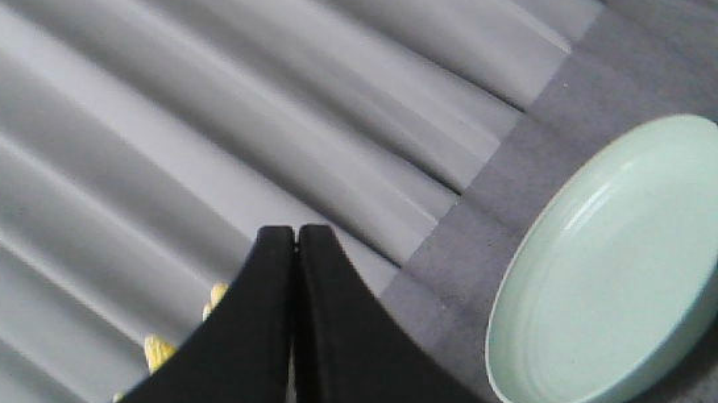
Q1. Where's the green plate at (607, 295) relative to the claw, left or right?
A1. With respect to the fingers, the green plate at (607, 295) is located on the right.

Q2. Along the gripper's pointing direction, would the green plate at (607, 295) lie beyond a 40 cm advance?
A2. No.

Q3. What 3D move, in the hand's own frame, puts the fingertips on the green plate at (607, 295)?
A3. In the end effector's own frame, reaching the green plate at (607, 295) takes a move of 17.2 cm right, 15.2 cm down and 19.5 cm forward.

